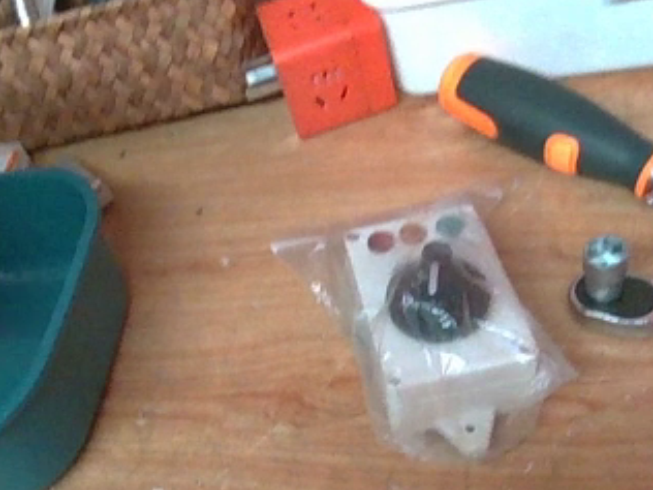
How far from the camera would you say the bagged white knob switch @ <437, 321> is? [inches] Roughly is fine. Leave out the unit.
12
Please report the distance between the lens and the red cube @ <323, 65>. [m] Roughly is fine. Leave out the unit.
0.43
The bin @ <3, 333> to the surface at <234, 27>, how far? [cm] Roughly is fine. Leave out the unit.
21
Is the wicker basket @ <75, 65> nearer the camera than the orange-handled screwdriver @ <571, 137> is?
Nope.
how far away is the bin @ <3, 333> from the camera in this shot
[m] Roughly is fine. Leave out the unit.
0.41
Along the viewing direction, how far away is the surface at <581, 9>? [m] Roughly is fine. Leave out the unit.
0.40
